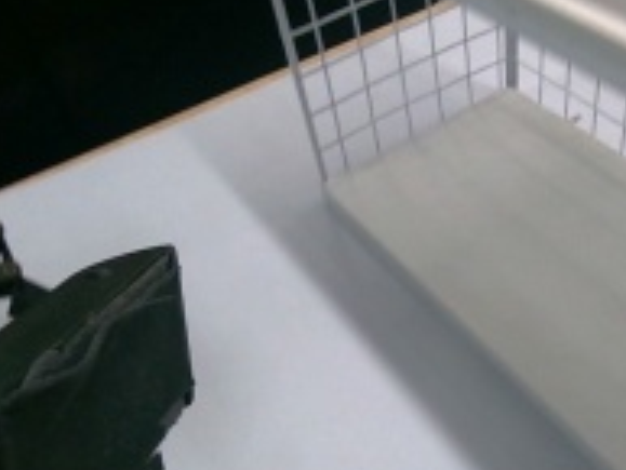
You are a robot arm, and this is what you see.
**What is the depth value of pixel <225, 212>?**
Roughly 46.1 cm.

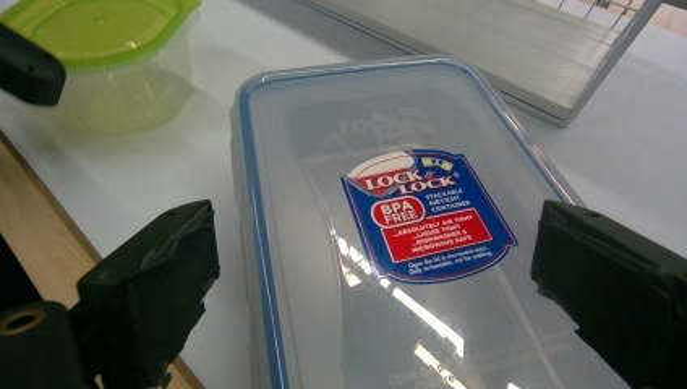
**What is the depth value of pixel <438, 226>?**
Roughly 12.3 cm.

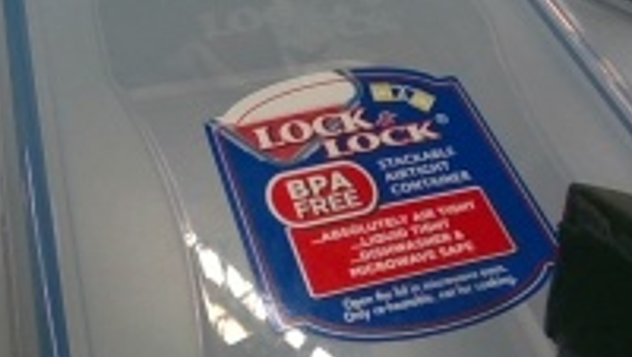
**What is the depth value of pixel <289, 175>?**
Roughly 12.4 cm.

